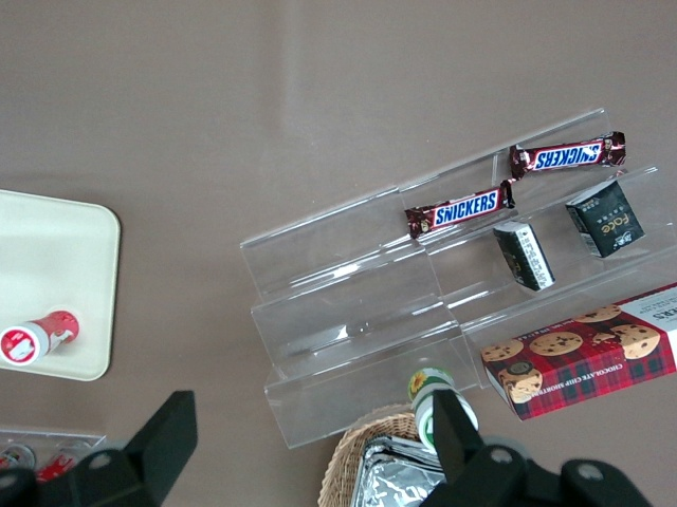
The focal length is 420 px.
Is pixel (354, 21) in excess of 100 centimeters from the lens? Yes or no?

No

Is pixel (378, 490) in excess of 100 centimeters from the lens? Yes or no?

No

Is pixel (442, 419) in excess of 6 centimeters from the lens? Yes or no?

Yes

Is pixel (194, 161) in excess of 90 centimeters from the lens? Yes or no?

No

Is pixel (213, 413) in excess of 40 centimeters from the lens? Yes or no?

Yes

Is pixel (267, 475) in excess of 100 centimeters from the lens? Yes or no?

No

